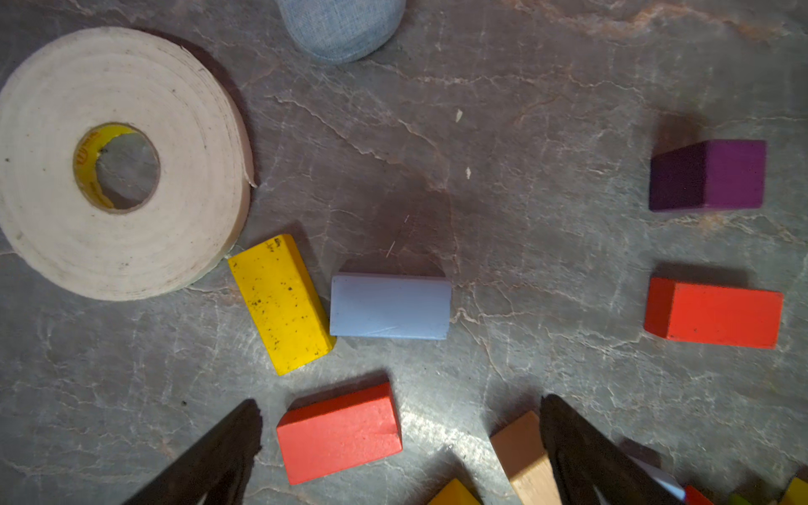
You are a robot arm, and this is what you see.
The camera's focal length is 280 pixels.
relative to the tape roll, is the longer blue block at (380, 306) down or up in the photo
down
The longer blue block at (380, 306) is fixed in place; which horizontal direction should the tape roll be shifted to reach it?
right
